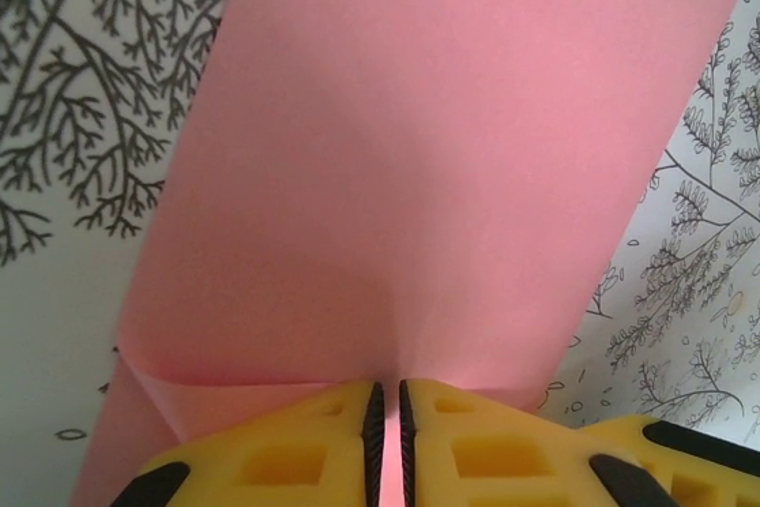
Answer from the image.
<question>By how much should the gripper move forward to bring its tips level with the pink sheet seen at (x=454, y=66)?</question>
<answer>0.012 m</answer>
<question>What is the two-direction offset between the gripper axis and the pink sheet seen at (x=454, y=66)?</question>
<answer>right by 0.009 m, up by 0.056 m</answer>
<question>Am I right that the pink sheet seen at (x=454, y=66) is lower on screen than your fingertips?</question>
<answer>no</answer>
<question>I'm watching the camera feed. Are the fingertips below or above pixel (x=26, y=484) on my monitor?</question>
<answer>above</answer>
